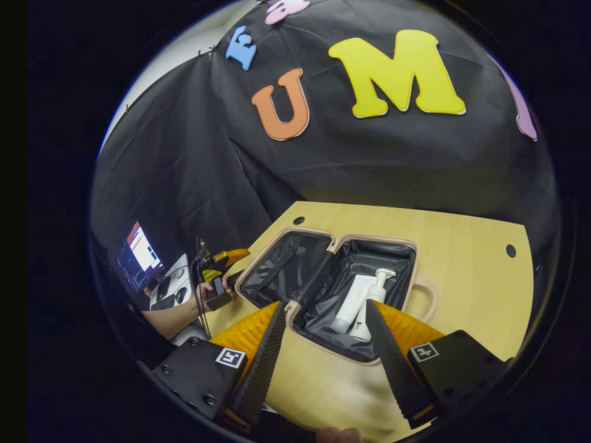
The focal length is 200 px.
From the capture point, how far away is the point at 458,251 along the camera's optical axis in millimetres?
421

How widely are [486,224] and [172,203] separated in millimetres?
1466

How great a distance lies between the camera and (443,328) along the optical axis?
28.8cm

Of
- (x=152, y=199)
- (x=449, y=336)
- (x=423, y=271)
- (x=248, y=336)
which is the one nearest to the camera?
(x=449, y=336)

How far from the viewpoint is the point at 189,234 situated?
1.128 metres

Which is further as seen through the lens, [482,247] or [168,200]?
[168,200]

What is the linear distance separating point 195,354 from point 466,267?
579mm

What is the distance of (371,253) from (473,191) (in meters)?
0.458

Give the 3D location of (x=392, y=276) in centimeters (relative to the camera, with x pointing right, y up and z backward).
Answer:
(23.4, -14.8, -43.3)

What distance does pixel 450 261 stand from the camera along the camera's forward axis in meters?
0.416

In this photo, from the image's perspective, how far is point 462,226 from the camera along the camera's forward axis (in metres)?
0.479

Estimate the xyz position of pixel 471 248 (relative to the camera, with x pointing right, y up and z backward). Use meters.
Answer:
(0.487, -0.073, -0.403)

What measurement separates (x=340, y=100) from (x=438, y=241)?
620mm

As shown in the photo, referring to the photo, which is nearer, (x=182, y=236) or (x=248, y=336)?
(x=248, y=336)

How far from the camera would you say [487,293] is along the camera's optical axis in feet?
0.928

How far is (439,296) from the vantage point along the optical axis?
36.0cm

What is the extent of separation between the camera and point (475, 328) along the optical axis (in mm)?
238

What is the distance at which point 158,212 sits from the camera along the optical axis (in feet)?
3.321

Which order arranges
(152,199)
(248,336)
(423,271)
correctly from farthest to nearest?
(152,199), (423,271), (248,336)

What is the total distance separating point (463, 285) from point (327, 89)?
0.805 meters

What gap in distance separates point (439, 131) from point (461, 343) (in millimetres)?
662

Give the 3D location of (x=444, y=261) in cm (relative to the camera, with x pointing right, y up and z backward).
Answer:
(39.9, -11.4, -42.6)

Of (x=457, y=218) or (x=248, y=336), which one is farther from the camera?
(x=457, y=218)
